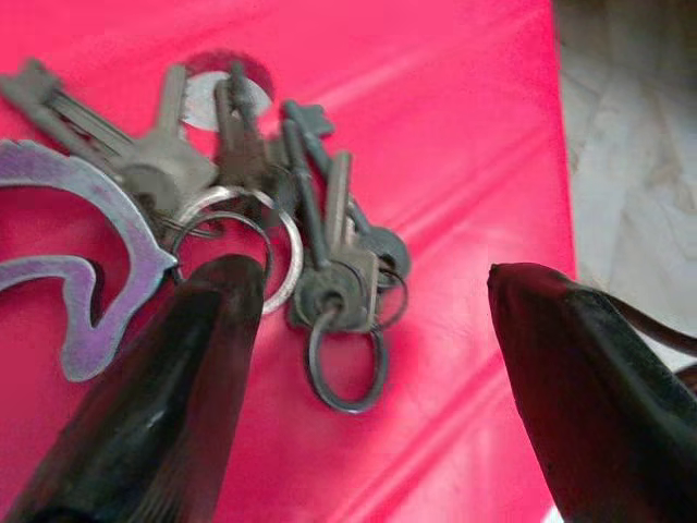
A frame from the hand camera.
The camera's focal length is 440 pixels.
Q: Depth of the purple flat metal fob seen at (75,263) from the viewer?
A: 9.4 centimetres from the camera.
Q: Kindly provide the distance between the purple flat metal fob seen at (75,263) and point (395,185).
A: approx 9.3 centimetres
Q: In this picture, how far from the camera is point (252,40)?
A: The depth is 14.5 centimetres.
Q: Where along the depth axis is point (347,181), counting from the camera?
A: I'd estimate 12.4 centimetres.
